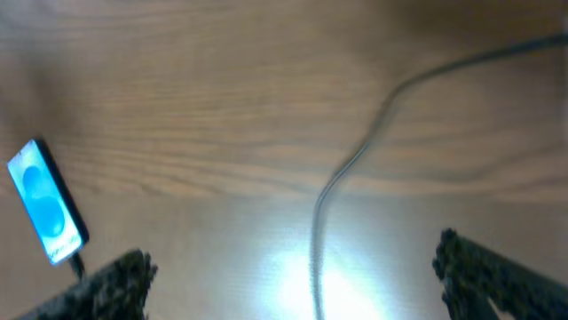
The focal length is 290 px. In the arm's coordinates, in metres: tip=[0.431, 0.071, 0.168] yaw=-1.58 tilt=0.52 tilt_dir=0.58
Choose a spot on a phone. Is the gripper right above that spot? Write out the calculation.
Phone: pixel (50, 205)
Going straight down, the gripper lands at: (341, 196)
Offset right in the image: about -0.373 m
Offset up in the image: about -0.029 m
Image right, in the arm's axes = (cos(yaw), sin(yaw)) = (cos(-1.58), sin(-1.58)) = (-0.009, -1.000)
Image up, in the arm's axes = (-sin(yaw), cos(yaw)) = (1.000, -0.009)
Move = offset right * image right + offset up * image up = -0.373 * (-0.009, -1.000) + (-0.029) * (1.000, -0.009) = (-0.026, 0.373) m
New position = tip + move = (0.431, 0.071) + (-0.026, 0.373) = (0.405, 0.444) m
Distance to move = sqrt((-0.026)^2 + 0.373^2) = 0.374 m
Lined up (within 0.02 m)? 0.374 >= 0.02, so no
